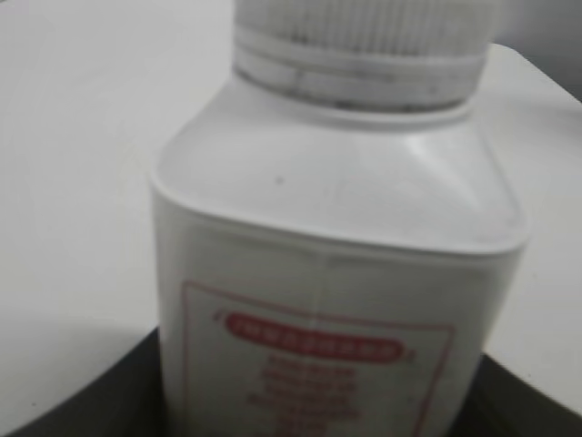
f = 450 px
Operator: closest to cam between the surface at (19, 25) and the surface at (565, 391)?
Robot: The surface at (565, 391)
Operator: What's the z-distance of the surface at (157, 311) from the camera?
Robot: 6.6 inches
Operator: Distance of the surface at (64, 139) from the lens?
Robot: 10.1 inches
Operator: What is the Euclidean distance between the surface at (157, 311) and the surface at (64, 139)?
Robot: 5.6 inches
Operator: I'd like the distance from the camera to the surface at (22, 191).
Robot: 8.4 inches
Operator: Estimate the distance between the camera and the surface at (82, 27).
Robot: 16.3 inches
